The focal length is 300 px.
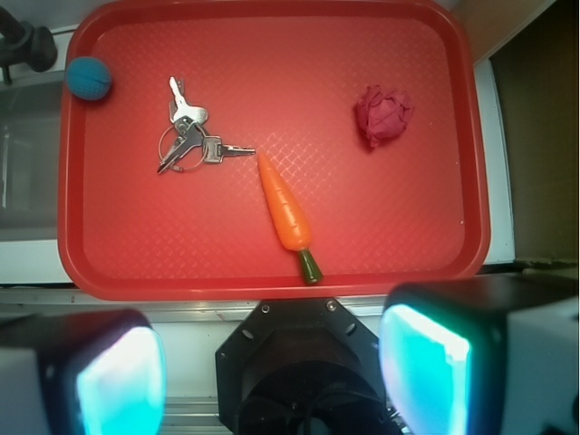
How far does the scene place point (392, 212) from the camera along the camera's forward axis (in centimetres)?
29.4

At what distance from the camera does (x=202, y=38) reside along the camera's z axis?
298 millimetres

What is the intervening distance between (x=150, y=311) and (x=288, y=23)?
0.322 metres

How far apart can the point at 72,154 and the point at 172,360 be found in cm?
21.9

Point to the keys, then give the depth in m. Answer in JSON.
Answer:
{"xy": [188, 140], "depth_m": 0.289}

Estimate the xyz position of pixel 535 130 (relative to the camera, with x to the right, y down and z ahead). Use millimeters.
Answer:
(255, -89, 270)

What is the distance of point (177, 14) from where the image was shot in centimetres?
29.4

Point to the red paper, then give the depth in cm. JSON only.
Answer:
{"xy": [382, 114], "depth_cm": 28.2}

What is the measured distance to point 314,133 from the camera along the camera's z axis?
296 mm

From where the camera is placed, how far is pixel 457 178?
0.977 ft

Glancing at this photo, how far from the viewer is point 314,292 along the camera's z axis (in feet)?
0.883

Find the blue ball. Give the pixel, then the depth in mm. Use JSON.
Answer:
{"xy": [89, 79], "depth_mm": 266}

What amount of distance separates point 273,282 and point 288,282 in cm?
1.4

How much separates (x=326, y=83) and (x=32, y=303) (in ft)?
1.214

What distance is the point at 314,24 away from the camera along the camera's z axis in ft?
0.995

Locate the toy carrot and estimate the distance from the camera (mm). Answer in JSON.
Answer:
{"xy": [287, 211], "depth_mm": 272}

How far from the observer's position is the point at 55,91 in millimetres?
292

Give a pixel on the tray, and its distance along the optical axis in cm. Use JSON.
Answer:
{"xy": [273, 284], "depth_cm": 27.5}

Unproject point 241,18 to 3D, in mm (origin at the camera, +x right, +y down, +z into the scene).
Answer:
(-35, -212, 301)
